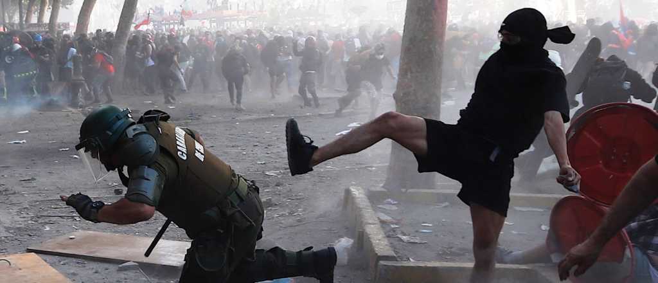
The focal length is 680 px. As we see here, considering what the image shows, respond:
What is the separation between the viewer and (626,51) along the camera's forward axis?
63.3 feet

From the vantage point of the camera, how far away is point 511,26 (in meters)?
3.41

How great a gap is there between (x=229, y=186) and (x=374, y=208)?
3.20 metres

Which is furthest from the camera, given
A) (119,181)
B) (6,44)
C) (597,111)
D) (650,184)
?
(6,44)

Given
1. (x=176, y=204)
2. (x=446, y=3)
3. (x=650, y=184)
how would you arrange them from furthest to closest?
(x=446, y=3)
(x=176, y=204)
(x=650, y=184)

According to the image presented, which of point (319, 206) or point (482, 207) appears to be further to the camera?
point (319, 206)

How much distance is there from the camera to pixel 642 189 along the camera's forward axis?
6.77ft

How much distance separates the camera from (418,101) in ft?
22.1

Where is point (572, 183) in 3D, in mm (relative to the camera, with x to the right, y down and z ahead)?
(1128, 195, 3156)

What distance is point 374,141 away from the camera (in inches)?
140

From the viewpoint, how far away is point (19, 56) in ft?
49.2

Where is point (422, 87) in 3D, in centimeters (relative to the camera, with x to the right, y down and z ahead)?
(92, -53, 670)

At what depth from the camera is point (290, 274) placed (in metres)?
3.65

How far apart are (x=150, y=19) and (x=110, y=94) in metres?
26.0

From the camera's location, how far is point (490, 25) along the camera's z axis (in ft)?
97.0

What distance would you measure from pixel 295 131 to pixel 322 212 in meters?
3.01

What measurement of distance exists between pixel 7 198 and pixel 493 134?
571cm

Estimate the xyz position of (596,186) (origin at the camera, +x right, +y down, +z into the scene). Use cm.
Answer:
(151, 26, 384)

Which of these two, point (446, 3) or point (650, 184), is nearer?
point (650, 184)

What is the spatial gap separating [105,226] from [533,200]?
3945mm

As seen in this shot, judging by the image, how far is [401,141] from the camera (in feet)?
11.5

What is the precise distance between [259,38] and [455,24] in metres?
7.45

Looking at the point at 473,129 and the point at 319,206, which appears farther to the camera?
the point at 319,206
